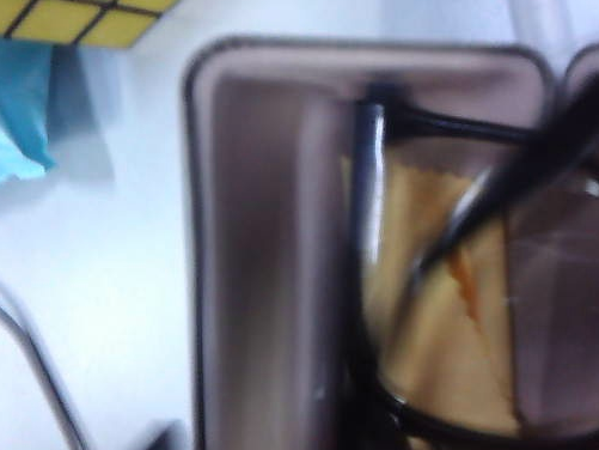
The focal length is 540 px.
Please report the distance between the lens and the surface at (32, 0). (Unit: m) 0.12m
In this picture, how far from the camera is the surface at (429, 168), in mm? 117mm
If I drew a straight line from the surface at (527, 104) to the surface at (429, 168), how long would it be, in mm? 23mm
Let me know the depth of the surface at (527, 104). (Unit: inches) 4in
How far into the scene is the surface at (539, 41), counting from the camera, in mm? 104mm
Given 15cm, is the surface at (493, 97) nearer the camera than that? yes
